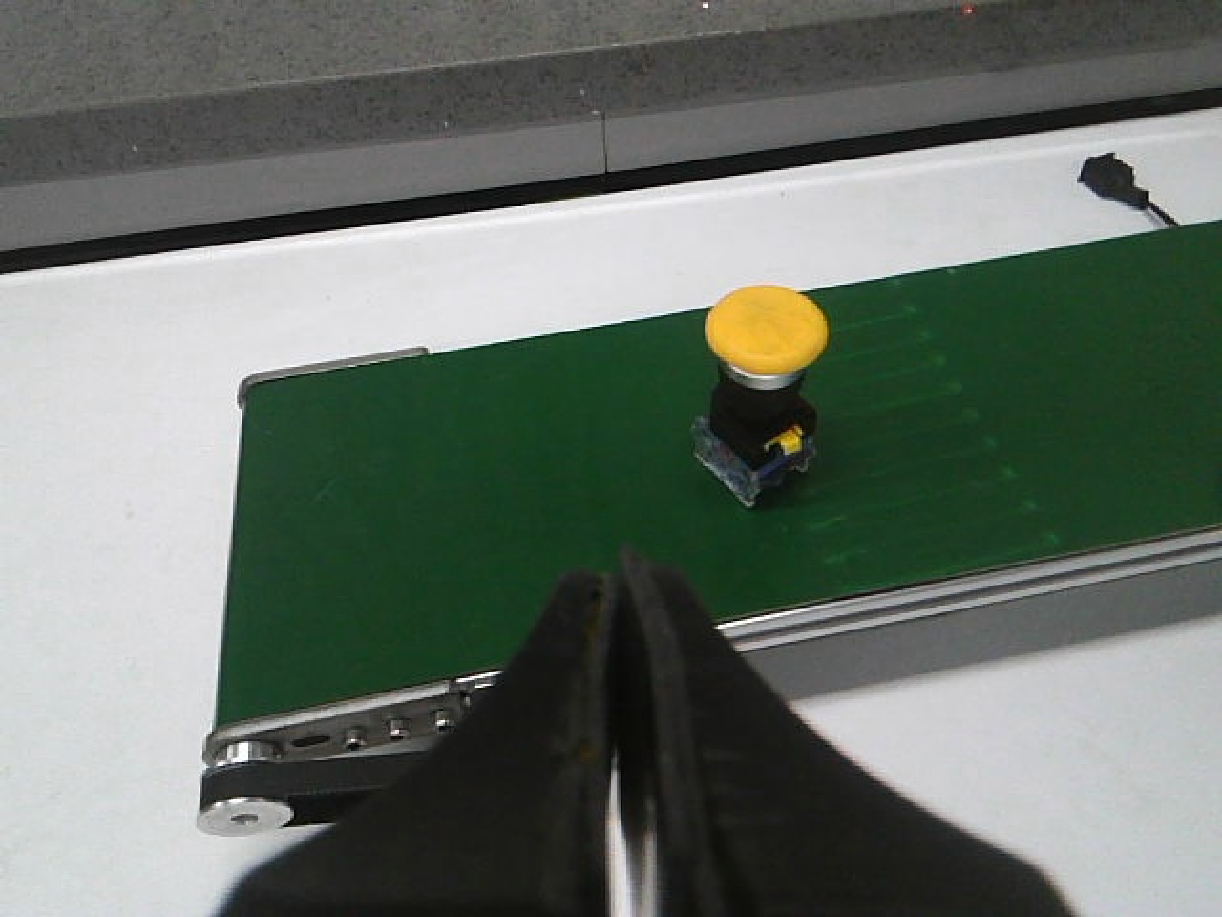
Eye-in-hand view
Would shifting the green conveyor belt located at (1020, 409) a little to the right in the picture bring it closer to the yellow button located at (766, 329) there?
no
From the viewpoint of someone looking back toward the camera, is the yellow button located at (766, 329) right of the green conveyor belt located at (1020, 409)?
yes
